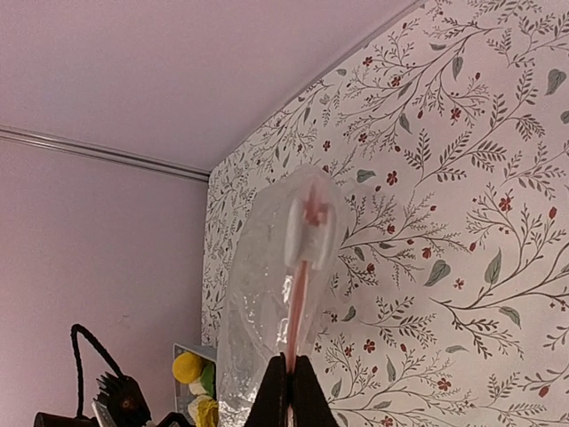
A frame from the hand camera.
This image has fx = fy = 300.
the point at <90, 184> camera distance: 723 millimeters
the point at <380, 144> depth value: 368 millimeters
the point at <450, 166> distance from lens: 282 millimeters
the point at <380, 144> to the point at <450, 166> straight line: 107 millimeters
